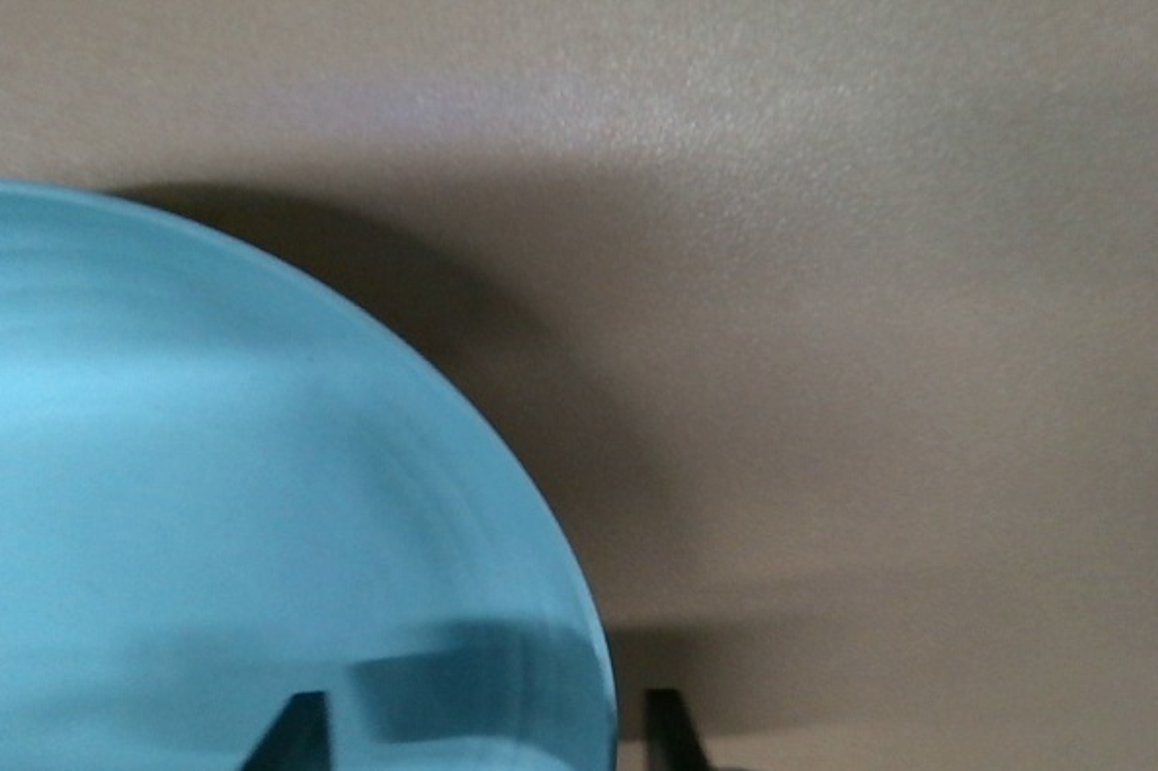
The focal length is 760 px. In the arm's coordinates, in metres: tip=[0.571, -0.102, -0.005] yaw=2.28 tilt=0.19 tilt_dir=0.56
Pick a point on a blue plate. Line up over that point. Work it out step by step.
Blue plate: pixel (202, 498)
Where the gripper would land: (488, 717)
Gap right in the picture ≈ -0.052 m
Gap up in the picture ≈ 0.054 m
Picture right, in the arm's axes = (cos(yaw), sin(yaw)) = (cos(2.28), sin(2.28)) = (-0.651, 0.759)
Picture up, in the arm's axes = (-sin(yaw), cos(yaw)) = (-0.759, -0.651)
Move = gap right × picture right + gap up × picture up = -0.052 × (-0.651, 0.759) + 0.054 × (-0.759, -0.651) = (-0.007, -0.075) m
Goal = tip + move = (0.571, -0.102) + (-0.007, -0.075) = (0.564, -0.177) m
Distance to move = √((-0.007)² + (-0.075)²) = 0.075 m
Lined up before moving (within 0.02 m)? 0.075 ≥ 0.02, so no
